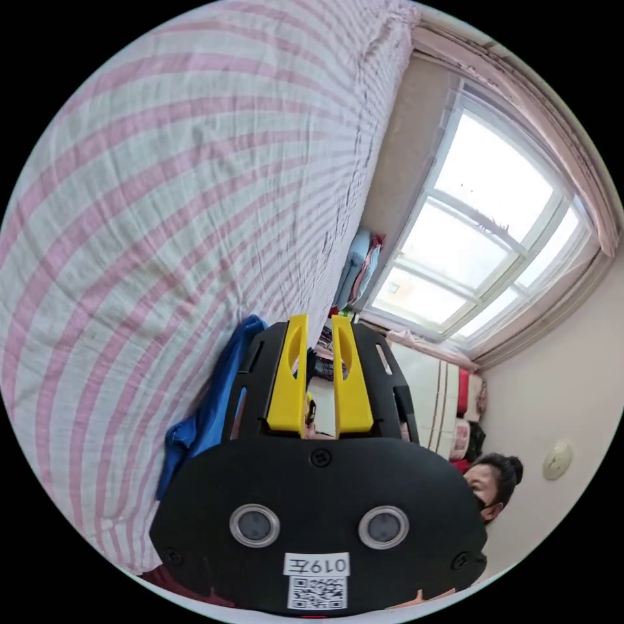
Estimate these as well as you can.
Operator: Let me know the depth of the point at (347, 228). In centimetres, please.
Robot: Approximately 82.8 cm.
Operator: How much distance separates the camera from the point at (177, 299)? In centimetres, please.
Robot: 13.7 cm.
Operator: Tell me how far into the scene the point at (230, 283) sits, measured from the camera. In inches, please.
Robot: 8.3 in or so.
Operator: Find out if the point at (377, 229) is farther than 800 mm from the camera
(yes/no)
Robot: Yes.
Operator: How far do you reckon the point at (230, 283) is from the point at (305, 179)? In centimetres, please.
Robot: Somewhere around 20.8 cm.
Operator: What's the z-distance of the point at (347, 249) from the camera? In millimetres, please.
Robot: Close to 1188 mm.
